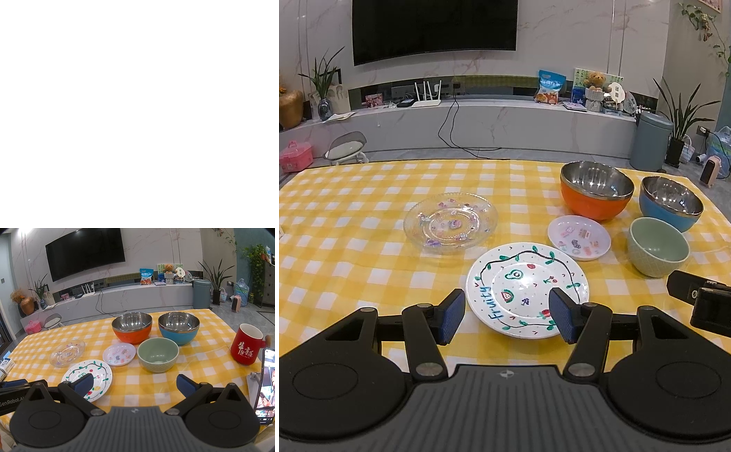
[request] Okay, pixel (111,308) versus pixel (195,337): which one's closer to the camera?
[reply] Pixel (195,337)
[request] Order pixel (48,263) and the yellow checked cloth @ (197,362) by distance to the camera: which is closest?
[reply] The yellow checked cloth @ (197,362)
[request] When you look at this picture and think about how far things are from the camera, which would you say is nearer, the green bowl @ (157,354) or pixel (118,294)?
[reply] The green bowl @ (157,354)
[request] pixel (228,279) further than 0.7 m from cam
[reply] Yep
[request] Could you estimate how far pixel (93,303) is from the camera (m)?
[reply] 1.61 m
[request] What's the range from the camera to pixel (157,281) (m)?
[reply] 1.66 m
[request] Give the 3D distance separating the yellow checked cloth @ (197,362) and the green bowl @ (157,354). [m]
[reply] 0.10 m
